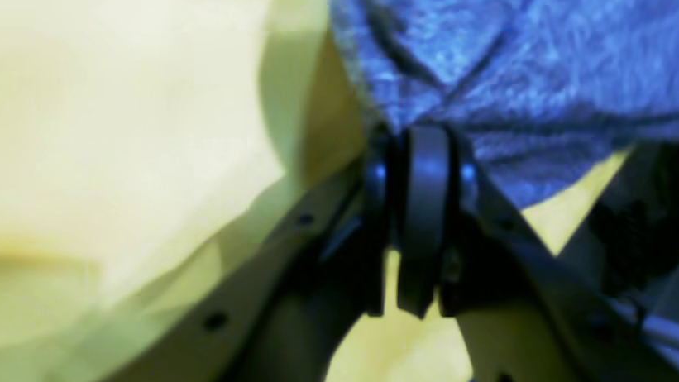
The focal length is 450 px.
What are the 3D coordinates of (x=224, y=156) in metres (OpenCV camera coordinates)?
(-0.032, -0.010, 0.137)

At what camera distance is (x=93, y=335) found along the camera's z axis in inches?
5.16

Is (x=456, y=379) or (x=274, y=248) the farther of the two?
(x=456, y=379)

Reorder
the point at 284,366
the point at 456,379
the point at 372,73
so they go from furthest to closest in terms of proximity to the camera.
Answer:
the point at 456,379
the point at 372,73
the point at 284,366

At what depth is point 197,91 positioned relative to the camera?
130 millimetres

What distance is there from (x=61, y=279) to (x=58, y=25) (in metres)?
0.06

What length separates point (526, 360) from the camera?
67 mm

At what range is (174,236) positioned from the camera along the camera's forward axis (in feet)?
0.44

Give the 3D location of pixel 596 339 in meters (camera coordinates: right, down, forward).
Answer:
(0.034, 0.020, 0.055)

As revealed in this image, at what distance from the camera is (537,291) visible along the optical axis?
0.209 feet

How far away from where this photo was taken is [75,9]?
0.379 ft

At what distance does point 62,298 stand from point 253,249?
0.156 ft

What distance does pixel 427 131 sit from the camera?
0.09m

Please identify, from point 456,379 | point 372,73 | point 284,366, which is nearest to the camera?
point 284,366

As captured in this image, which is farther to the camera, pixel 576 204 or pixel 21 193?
pixel 576 204

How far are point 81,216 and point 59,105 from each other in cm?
2.8

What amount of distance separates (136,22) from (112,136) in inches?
1.15

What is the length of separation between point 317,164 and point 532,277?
0.09 m

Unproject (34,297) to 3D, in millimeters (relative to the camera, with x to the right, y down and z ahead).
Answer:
(-73, 26, 124)

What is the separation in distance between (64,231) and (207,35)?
0.201 ft

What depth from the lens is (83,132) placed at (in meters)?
0.12

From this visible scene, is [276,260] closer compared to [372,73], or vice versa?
[276,260]

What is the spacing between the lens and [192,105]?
0.13m
